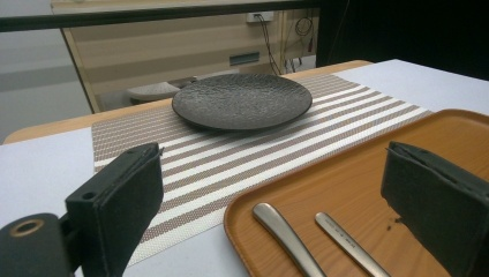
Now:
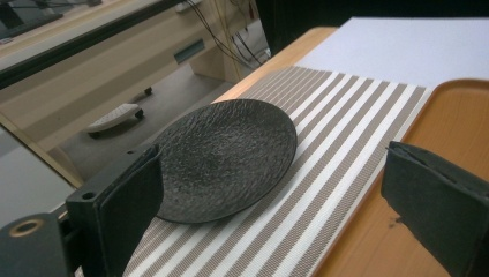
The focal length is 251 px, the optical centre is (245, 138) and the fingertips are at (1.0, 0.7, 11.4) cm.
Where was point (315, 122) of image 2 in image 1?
[329, 108]
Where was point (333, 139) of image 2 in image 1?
[339, 121]
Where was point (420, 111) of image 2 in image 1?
[419, 120]
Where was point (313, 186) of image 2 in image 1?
[308, 141]
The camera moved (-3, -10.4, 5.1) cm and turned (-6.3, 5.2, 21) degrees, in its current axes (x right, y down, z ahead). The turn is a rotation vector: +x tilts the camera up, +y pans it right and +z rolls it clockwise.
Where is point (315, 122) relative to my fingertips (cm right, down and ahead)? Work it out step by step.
Match in image 1: (329, 108)
Lens distortion: small
Corrected for the turn = (329, 108) rotated by (6.3, -5.2, -21) degrees = (285, 57)
Parallax in y = 57 - 122 = -65 px
Pixels from centre = 57 - 138 = -81 px
Depth = (focal length · move down - pixels from centre · move ahead) / parallax = (251 · (-10.4) - (-81) · 5.1) / (-65) = (-2610.4 - (-413.1)) / (-65) = -2197.3 / (-65) = 33.8 cm
Right of the camera = (x - centre x) · depth / focal length = (315 - 245) · 33.8 / 251 = 9.4 cm
Down from the camera = (y - centre y) · depth / focal length = (122 - 138) · 33.8 / 251 = -2.2 cm
Offset = (right, down, depth) - fingertips = (9.4, -2.2, 33.8) - (1.0, 0.7, 11.4) = (8.4, -2.9, 22.4) cm
If I closed now, would that point be between the fingertips? no
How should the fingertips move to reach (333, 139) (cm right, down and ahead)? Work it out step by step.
Match in image 1: (339, 121)
Lens distortion: small
Corrected for the turn = (339, 121) rotated by (6.3, -5.2, -21) degrees = (299, 66)
Parallax in y = 66 - 139 = -73 px
Pixels from centre = 66 - 138 = -72 px
Depth = (focal length · move down - pixels from centre · move ahead) / parallax = (251 · (-10.4) - (-72) · 5.1) / (-73) = (-2610.4 - (-367.2)) / (-73) = -2243.2 / (-73) = 30.7 cm
Right of the camera = (x - centre x) · depth / focal length = (333 - 245) · 30.7 / 251 = 10.8 cm
Down from the camera = (y - centre y) · depth / focal length = (139 - 138) · 30.7 / 251 = 0.1 cm
Offset = (right, down, depth) - fingertips = (10.8, 0.1, 30.7) - (1.0, 0.7, 11.4) = (9.8, -0.6, 19.3) cm
If I closed now, would that point be between the fingertips? no
